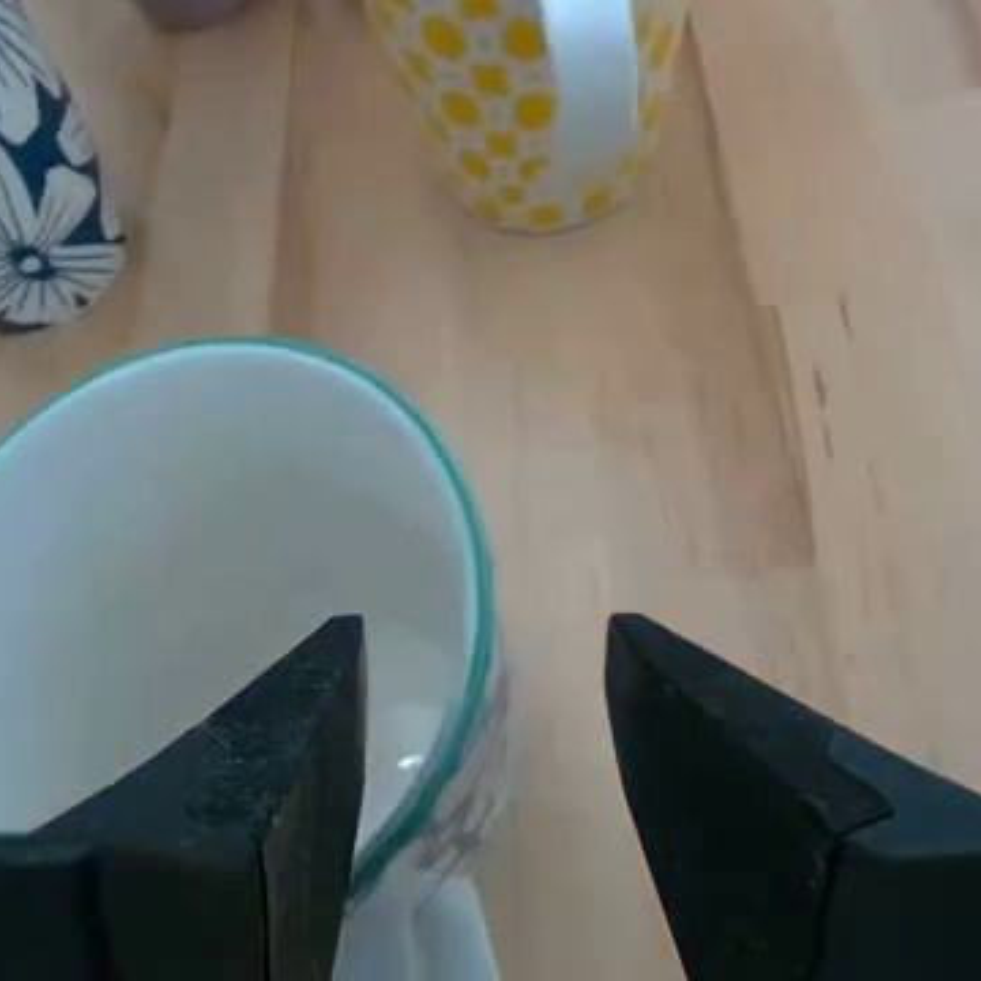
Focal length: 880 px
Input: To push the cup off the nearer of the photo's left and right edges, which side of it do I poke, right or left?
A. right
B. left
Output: A
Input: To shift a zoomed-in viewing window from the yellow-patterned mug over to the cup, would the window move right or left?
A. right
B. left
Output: B
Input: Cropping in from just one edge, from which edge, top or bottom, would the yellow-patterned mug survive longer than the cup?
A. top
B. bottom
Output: B
